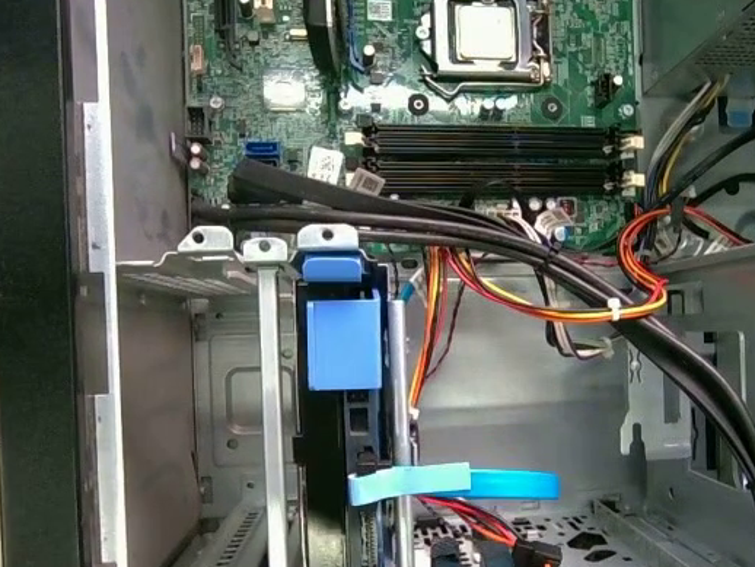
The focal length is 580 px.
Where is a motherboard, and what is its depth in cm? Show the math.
Position in the image: (417, 89)
Edges: (188, 115), (636, 115)
Span in the image = 636 - 188 = 448 px
Real span ~ 24.4 cm
Distance = focal length * real span / span in the image = 580 * 24.4 / 448 = 31.6 cm
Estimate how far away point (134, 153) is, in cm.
22.9
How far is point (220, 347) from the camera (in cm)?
31.6
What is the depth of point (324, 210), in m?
0.238
